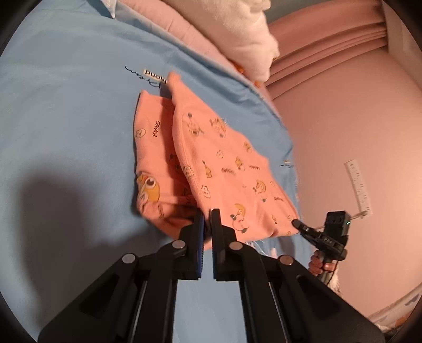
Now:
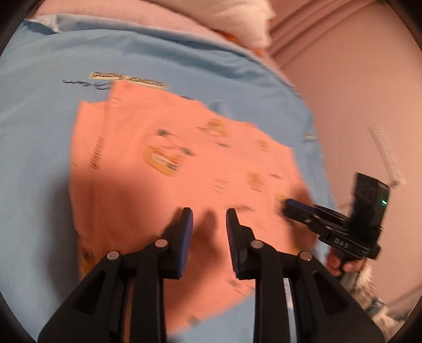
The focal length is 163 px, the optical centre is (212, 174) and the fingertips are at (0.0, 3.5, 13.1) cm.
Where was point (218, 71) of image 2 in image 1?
[227, 96]
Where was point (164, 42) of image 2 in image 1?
[195, 63]
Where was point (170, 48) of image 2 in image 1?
[198, 69]
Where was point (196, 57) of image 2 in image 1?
[214, 81]
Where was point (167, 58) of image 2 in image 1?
[194, 76]
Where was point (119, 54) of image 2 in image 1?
[163, 61]
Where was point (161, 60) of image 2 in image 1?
[189, 77]
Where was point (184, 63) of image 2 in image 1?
[205, 83]
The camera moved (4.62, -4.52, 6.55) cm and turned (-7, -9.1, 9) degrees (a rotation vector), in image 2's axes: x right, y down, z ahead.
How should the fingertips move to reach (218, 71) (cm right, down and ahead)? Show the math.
Match in image 1: (227, 96)
Lens distortion: significant, but it mostly cancels in the depth
Without the rotation = (227, 96) rotated by (7, 9.1, -9) degrees = (240, 64)
Disparity in x = 240 − 218 = 22 px
Pixels from centre = 240 − 212 = 28 px
Depth = (focal length × move right − pixels from centre × move ahead) / disparity = (163 × 4.62 − 28 × 6.55) / 22 = (753.06 − 183.4) / 22 = 569.66 / 22 = 25.9 cm
Right of the camera ≈ 1.0 cm
Down from the camera ≈ -19.0 cm
Offset = (right, down, depth) − fingertips = (1.0, -19.0, 25.9) − (0.0, 3.5, 13.1) = (1.0, -22.5, 12.8) cm
Between the fingers? no
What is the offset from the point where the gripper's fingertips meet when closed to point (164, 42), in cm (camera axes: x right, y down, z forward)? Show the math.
Match in image 1: (195, 63)
Lens distortion: too large to triangulate
Depth ≈ 18.4 cm
Right of the camera ≈ -7.5 cm
Down from the camera ≈ -20.6 cm
Offset = (right, down, depth) − fingertips = (-7.5, -20.6, 18.4) − (0.0, 3.5, 13.1) = (-7.5, -24.1, 5.3) cm
Between the fingers? no
